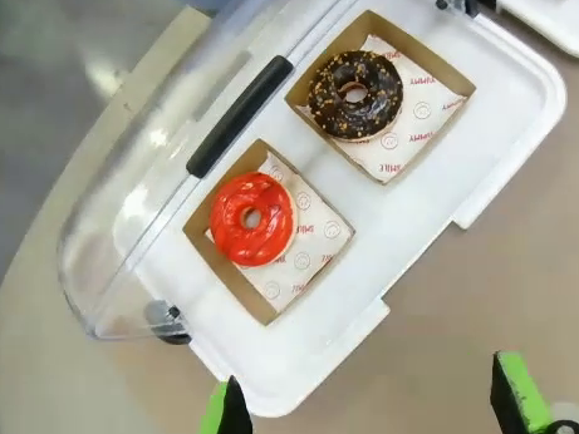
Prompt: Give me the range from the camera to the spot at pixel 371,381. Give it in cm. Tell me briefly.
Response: It's 42.3cm away.

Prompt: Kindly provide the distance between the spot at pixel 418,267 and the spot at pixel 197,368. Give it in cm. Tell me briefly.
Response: 27.0cm

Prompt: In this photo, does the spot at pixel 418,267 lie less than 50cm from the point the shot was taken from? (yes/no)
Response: Yes

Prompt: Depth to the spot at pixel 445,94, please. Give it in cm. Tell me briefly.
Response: 41.7cm or so.

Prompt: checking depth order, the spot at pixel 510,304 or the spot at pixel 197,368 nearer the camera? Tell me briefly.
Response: The spot at pixel 510,304.

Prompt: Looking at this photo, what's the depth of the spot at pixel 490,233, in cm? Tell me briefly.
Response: It's 39.8cm away.

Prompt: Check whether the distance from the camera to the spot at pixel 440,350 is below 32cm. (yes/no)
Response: No

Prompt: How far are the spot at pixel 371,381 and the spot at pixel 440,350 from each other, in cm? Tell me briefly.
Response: Just about 7.5cm.

